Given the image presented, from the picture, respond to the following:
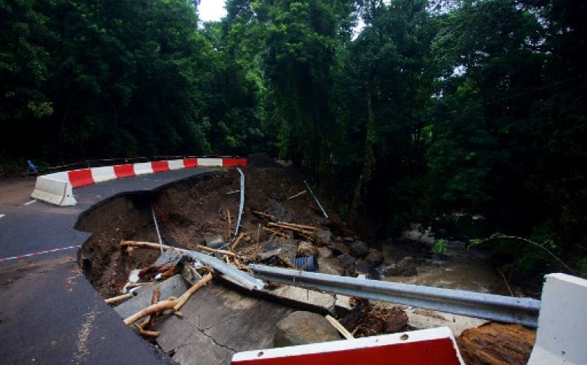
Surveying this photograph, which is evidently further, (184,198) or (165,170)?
(165,170)

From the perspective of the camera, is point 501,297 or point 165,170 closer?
point 501,297

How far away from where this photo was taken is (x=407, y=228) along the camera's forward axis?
69.7 feet

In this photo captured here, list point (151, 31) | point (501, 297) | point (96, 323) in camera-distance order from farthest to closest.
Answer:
point (151, 31) > point (96, 323) > point (501, 297)

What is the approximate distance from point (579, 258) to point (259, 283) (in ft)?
34.0

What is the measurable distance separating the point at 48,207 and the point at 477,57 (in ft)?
53.2

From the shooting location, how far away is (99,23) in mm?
17797

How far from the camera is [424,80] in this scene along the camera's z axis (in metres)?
19.1

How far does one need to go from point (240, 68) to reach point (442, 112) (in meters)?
20.7

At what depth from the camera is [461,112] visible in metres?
14.1

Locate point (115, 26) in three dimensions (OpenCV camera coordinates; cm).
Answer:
(-960, -839, 1875)

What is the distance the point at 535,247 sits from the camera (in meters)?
11.8

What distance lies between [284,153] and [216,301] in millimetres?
19492

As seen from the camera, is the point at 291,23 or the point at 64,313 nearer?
the point at 64,313

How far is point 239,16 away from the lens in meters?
35.7

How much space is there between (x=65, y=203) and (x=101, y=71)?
1143 centimetres

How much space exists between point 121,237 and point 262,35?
12862mm

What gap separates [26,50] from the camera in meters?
13.8

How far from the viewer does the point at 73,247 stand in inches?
233

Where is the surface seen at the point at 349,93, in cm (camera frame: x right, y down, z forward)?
(298, -473, 1847)

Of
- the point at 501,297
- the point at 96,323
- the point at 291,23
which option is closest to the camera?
the point at 501,297

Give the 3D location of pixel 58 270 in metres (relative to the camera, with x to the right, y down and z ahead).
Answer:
(-3.32, 1.24, 4.91)

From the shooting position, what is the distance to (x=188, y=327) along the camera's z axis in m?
4.93
